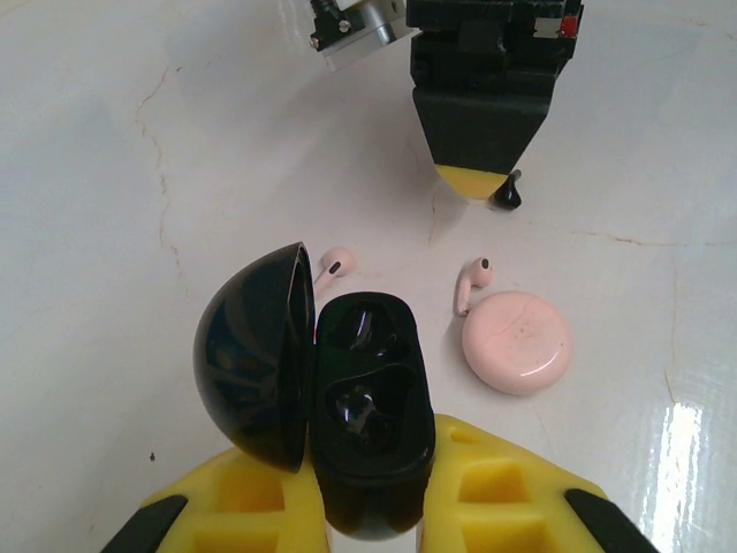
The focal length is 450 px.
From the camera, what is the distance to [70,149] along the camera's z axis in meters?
0.32

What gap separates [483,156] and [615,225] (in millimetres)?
106

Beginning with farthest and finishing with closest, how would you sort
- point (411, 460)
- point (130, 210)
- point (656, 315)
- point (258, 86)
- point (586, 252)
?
point (258, 86)
point (130, 210)
point (586, 252)
point (656, 315)
point (411, 460)

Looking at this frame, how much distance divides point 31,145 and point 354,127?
9.20 inches

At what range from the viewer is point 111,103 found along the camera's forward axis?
0.35 m

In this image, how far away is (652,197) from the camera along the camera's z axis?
269 millimetres

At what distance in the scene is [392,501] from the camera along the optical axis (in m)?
0.07

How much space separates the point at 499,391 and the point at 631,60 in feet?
0.96

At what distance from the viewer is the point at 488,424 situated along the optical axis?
20.2cm

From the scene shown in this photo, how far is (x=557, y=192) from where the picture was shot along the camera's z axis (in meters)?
0.28

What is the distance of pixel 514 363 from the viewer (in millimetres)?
197

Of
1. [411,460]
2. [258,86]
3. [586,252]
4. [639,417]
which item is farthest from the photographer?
[258,86]

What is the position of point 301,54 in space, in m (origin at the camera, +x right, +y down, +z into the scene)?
(-0.056, -0.180, 0.371)

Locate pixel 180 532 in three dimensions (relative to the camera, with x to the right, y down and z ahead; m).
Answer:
(-0.026, 0.035, 0.061)

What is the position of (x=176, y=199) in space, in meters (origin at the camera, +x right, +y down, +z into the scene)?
(-0.123, -0.047, 0.287)

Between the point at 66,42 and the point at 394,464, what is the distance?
48.9cm

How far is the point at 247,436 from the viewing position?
0.07 meters

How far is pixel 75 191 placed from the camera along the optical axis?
0.970 ft

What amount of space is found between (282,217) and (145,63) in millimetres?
220

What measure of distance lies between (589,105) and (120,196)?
1.067 ft

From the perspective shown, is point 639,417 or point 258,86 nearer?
point 639,417

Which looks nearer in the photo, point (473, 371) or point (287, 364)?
point (287, 364)

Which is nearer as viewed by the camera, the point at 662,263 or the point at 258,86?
the point at 662,263
